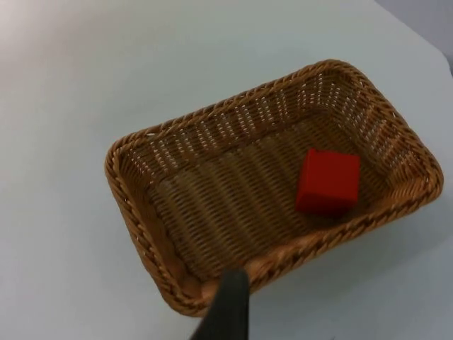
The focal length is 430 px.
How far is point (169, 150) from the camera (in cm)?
44.7
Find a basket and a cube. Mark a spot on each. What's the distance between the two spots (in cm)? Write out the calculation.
Basket: at (142, 233), depth ≈ 37.9 cm
Cube: at (328, 181), depth ≈ 40.4 cm
Gap in the image plane ≈ 17.5 cm
Depth gap = 40.4 - 37.9 = 2.5 cm
Distance = sqrt(gap in the image plane^2 + depth gap^2) = sqrt(17.5^2 + 2.5^2) = 17.7 cm
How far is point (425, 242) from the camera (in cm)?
45.3
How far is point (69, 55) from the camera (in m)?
0.558
